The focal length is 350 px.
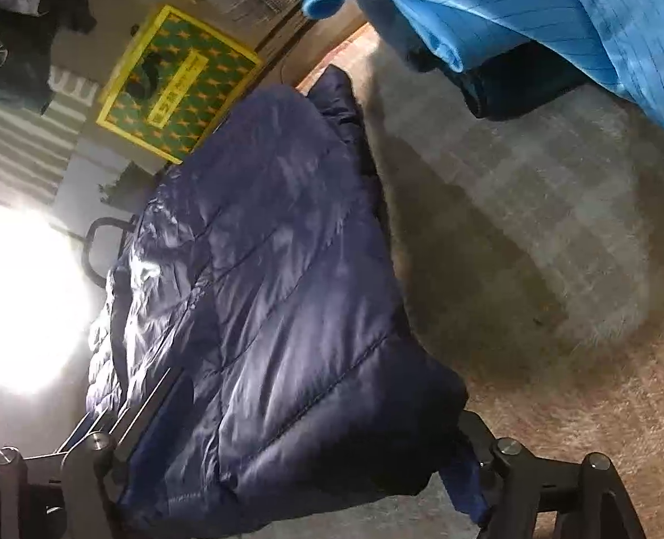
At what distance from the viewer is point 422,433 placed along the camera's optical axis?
0.078 metres

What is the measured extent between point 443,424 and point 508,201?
3.79 inches

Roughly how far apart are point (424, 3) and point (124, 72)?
0.765 metres

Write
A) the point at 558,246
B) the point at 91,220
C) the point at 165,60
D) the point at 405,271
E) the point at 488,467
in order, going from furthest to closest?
the point at 91,220
the point at 165,60
the point at 405,271
the point at 558,246
the point at 488,467

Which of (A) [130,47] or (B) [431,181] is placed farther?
(A) [130,47]

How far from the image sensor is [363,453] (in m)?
0.078

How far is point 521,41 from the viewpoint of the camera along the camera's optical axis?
87mm

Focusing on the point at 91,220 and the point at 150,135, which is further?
the point at 91,220

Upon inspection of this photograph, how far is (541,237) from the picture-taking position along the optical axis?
0.117 m

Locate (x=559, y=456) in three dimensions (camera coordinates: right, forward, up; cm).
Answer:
(7.6, 8.4, -5.9)

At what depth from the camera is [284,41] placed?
0.661 metres

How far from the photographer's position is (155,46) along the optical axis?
56.7 centimetres

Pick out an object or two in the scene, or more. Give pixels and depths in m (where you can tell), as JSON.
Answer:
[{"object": "beige checked table cover", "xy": [550, 236], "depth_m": 0.114}, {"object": "jacket", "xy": [272, 282]}]

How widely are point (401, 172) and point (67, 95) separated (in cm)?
88.3

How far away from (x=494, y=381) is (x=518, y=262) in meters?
0.045

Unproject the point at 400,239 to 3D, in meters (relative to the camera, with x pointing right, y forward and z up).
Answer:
(0.033, 0.163, 0.014)

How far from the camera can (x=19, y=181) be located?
0.678 m

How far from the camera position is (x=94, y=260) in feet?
3.155
